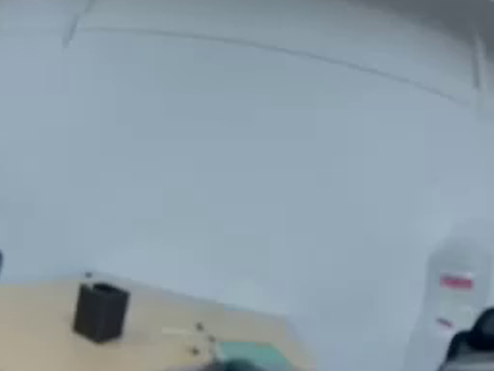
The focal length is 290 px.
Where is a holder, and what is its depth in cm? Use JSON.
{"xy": [99, 310], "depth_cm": 58.2}
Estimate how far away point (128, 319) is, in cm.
79.0
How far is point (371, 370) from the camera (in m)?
1.248
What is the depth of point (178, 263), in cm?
134.9
